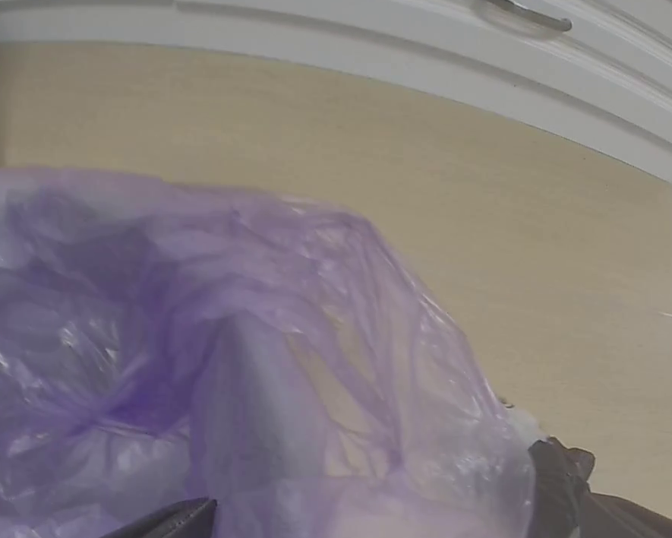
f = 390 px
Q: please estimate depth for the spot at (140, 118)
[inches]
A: 17.7
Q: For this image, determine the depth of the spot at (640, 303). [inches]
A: 16.8
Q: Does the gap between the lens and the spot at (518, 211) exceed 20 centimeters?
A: yep
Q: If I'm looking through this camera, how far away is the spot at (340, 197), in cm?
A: 43.2
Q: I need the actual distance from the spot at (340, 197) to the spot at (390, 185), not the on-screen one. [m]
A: 0.062
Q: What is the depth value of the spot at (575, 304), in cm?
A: 41.4
